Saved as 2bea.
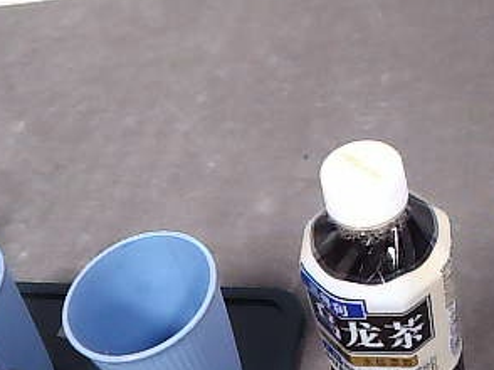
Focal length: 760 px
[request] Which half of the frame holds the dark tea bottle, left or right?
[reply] Right
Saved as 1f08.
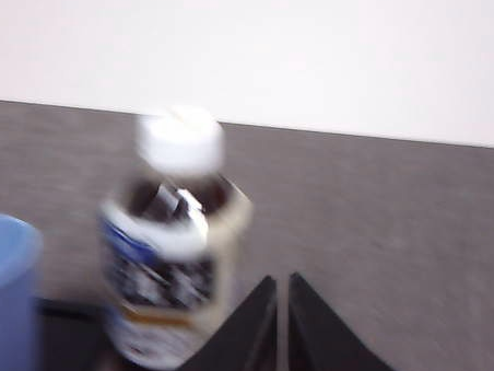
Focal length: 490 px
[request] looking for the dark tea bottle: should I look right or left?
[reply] Left
